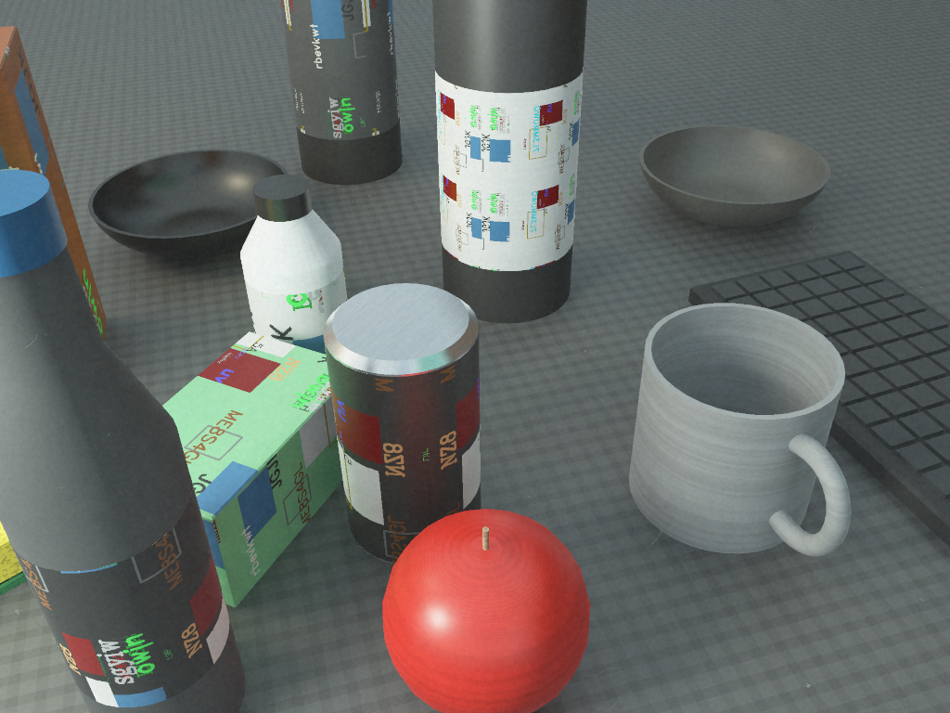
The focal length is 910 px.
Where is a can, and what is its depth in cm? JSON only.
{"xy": [404, 411], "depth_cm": 37.3}
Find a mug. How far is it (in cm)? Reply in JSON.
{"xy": [735, 456], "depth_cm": 40.2}
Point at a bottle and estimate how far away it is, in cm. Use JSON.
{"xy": [100, 490], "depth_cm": 27.5}
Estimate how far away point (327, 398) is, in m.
0.444
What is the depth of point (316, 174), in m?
0.766
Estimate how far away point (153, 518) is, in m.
0.291
